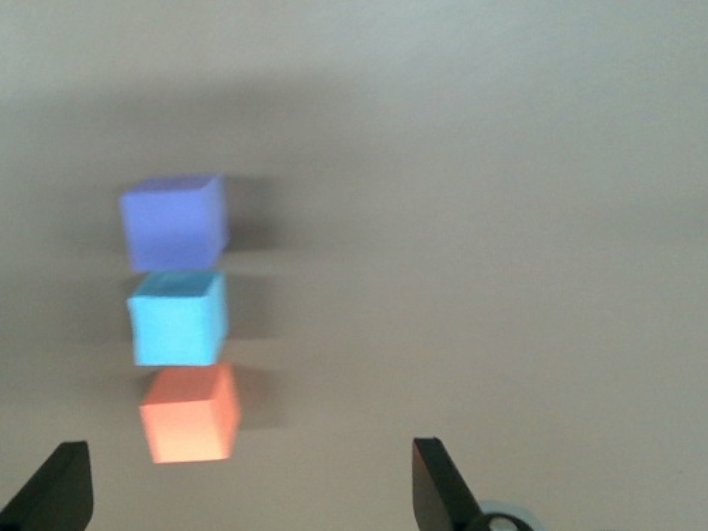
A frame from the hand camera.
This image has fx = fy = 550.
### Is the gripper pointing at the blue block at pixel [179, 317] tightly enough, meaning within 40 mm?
No.

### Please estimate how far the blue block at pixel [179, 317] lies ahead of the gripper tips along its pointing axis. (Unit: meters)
0.240

